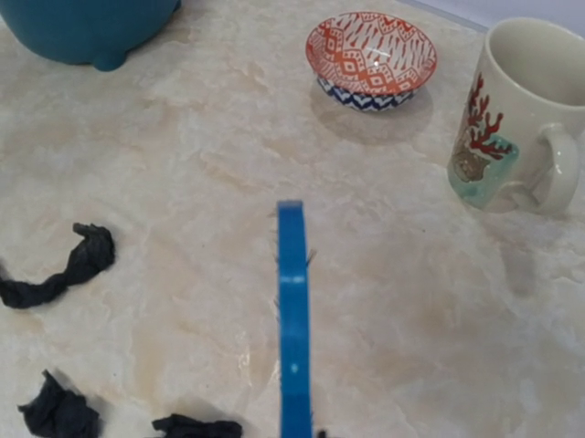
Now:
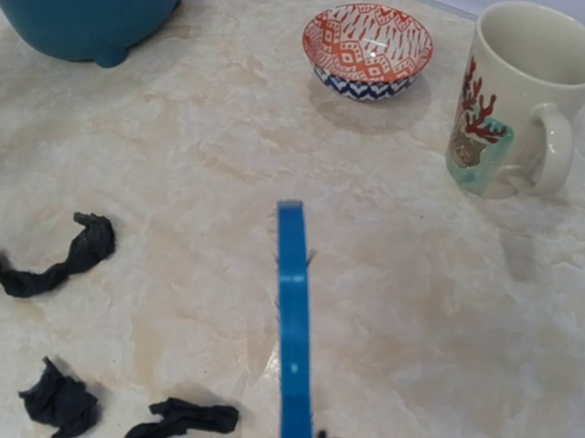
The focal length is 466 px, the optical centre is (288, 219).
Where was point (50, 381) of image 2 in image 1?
[50, 395]
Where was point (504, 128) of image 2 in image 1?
[509, 145]
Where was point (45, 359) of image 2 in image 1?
[44, 372]
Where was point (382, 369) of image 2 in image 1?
[384, 384]
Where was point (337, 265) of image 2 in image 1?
[340, 279]
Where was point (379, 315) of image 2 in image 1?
[382, 329]
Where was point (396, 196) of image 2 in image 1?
[398, 209]
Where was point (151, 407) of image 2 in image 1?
[154, 423]
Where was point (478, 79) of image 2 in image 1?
[485, 97]
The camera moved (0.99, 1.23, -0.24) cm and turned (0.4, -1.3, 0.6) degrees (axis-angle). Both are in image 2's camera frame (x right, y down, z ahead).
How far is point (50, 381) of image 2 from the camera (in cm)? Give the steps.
In image 1: (50, 395)
Lens distortion: too large to triangulate
Estimated depth ~ 29.7 cm
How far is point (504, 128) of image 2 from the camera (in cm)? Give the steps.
In image 1: (509, 145)
Lens distortion: too large to triangulate
Estimated depth ~ 29.9 cm
